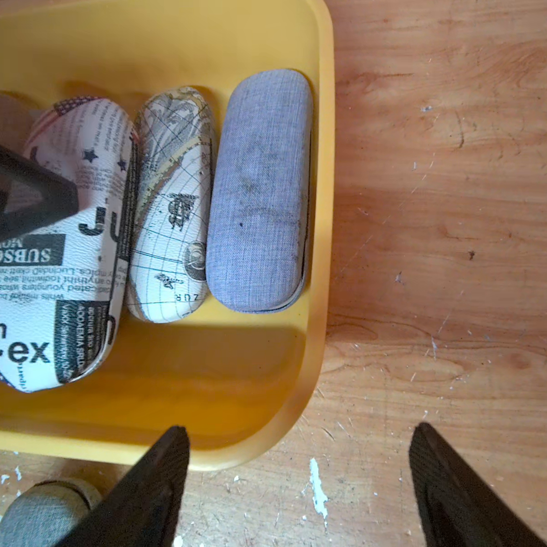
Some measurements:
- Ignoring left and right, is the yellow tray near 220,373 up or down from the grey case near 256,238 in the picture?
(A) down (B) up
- (A) down
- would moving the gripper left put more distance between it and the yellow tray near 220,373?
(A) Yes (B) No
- (B) No
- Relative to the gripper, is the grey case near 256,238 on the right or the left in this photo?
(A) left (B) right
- (A) left
